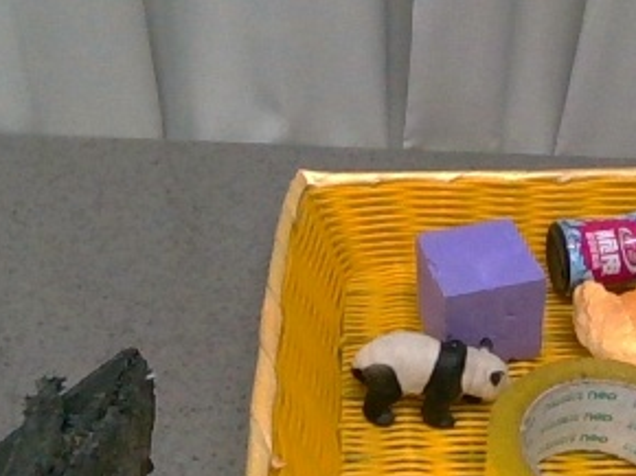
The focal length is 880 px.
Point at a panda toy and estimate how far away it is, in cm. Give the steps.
Pixel: (402, 363)
Edge pixels: (427, 424), (431, 336)
Apparent size = √((431 - 427)² + (424 - 336)²) = 88 px
Actual size ≈ 4.7 cm
Depth = focal length · actual size / apparent size = 880 · 4.7 / 88 = 47.0 cm
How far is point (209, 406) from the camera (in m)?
0.466
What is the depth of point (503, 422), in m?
0.395
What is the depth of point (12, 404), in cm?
46.2
